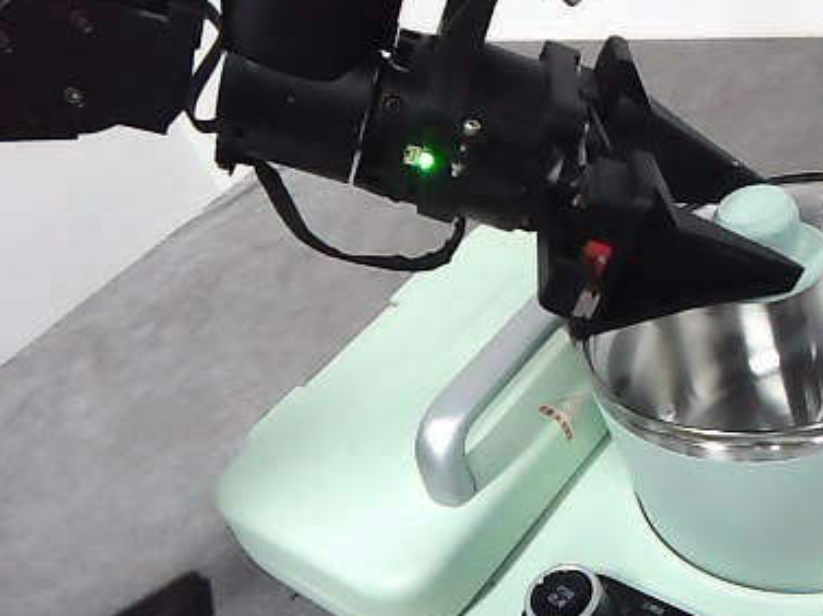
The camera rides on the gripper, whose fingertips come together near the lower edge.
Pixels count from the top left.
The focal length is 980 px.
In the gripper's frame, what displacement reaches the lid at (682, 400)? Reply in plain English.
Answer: You'd move 6.3 cm right, 8.1 cm down and 25.3 cm forward.
